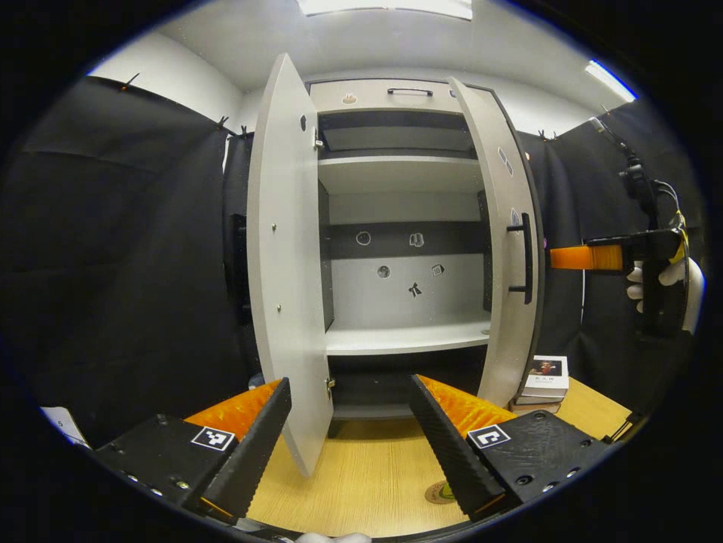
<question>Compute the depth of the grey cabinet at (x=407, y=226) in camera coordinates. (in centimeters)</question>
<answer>69.8</answer>
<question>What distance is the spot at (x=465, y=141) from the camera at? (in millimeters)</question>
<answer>575</answer>
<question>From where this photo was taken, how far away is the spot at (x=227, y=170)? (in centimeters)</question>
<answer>91.6</answer>
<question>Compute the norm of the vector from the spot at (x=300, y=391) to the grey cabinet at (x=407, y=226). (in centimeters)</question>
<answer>57.9</answer>
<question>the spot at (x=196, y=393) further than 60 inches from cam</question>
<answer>no</answer>
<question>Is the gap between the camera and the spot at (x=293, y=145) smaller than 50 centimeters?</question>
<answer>yes</answer>
